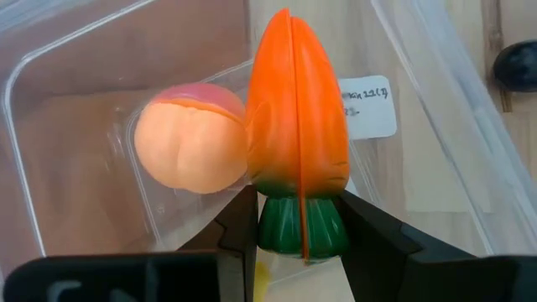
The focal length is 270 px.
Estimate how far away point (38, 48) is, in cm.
18.0
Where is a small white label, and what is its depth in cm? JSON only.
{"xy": [367, 107], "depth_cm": 15.2}
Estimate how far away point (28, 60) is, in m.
0.177
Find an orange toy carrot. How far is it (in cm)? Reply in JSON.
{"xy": [298, 150], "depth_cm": 8.4}
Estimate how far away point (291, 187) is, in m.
0.085
